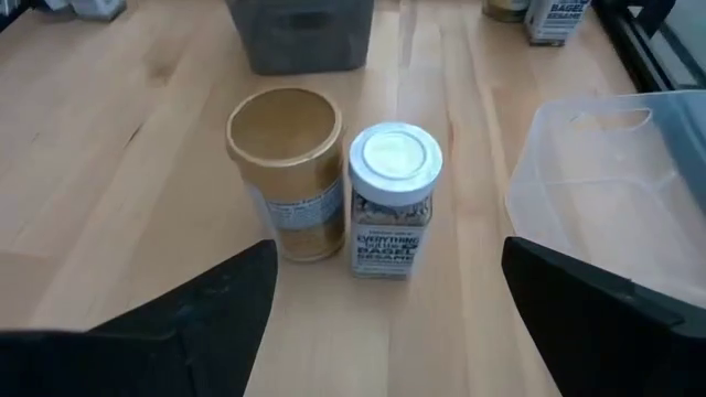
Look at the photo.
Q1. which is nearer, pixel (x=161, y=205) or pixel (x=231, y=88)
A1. pixel (x=161, y=205)

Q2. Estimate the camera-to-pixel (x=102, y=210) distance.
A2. ~28.2 cm

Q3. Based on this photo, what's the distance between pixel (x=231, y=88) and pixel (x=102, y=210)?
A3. ~16.2 cm

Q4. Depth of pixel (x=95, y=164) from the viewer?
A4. ~30.8 cm

